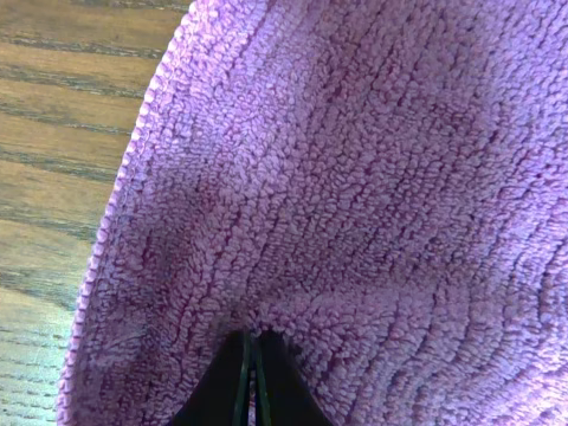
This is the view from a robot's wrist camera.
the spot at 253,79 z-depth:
94 millimeters
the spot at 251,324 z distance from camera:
98 millimeters
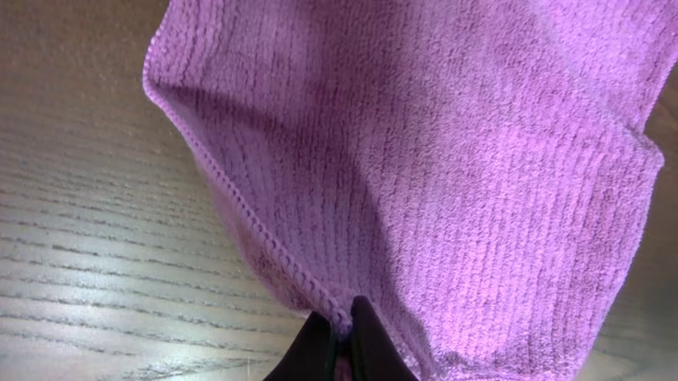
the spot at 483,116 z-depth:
181 millimeters
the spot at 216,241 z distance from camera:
154 millimeters
